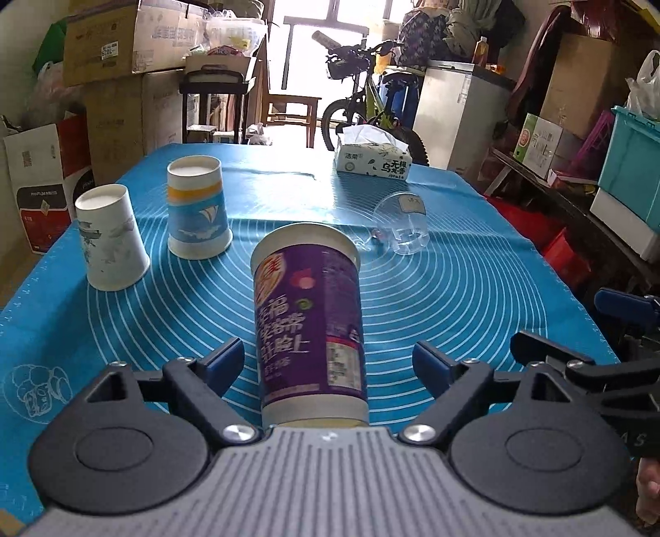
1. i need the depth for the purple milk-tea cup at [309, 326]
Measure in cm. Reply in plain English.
The purple milk-tea cup at [309, 326] lies at roughly 14.1 centimetres from the camera.
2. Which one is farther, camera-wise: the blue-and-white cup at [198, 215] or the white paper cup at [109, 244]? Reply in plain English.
Of the blue-and-white cup at [198, 215] and the white paper cup at [109, 244], the more distant from the viewpoint is the blue-and-white cup.
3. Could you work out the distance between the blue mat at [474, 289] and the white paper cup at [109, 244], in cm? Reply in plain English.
Measured point to point, the blue mat at [474, 289] and the white paper cup at [109, 244] are 34.5 centimetres apart.
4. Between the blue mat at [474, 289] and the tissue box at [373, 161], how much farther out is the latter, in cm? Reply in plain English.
How much farther the tissue box at [373, 161] is than the blue mat at [474, 289] from the camera: 20.2 centimetres.
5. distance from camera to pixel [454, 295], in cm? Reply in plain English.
In this image, the depth of pixel [454, 295] is roughly 28.5 centimetres.
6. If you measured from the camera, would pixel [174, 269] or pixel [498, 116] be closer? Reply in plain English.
Between pixel [174, 269] and pixel [498, 116], the one closer to the camera is pixel [174, 269].
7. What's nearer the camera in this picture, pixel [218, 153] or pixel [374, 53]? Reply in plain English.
In the depth comparison of pixel [218, 153] and pixel [374, 53], the closer one is pixel [218, 153].
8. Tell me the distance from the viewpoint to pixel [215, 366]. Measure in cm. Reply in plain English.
Pixel [215, 366] has a depth from the camera of 11.0 centimetres.
